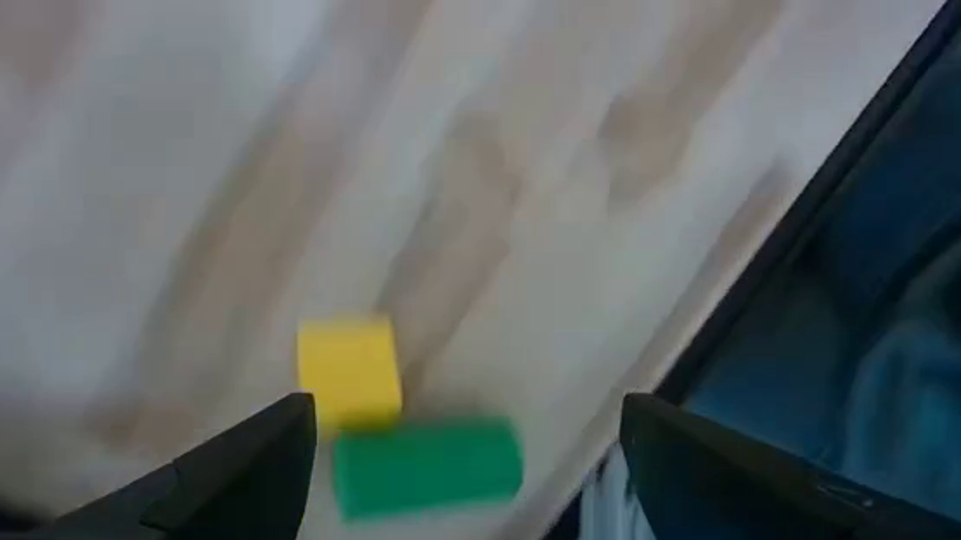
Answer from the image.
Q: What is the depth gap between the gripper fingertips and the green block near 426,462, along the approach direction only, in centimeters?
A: Around 5.7 centimeters.
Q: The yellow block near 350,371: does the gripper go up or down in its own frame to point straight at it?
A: Down.
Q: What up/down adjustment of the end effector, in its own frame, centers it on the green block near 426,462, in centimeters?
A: 5.0 centimeters down.
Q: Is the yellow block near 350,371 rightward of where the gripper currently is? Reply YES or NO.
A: NO.
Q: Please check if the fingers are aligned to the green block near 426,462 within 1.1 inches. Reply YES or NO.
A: NO.
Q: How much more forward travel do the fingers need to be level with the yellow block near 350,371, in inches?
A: Around 2.5 inches.
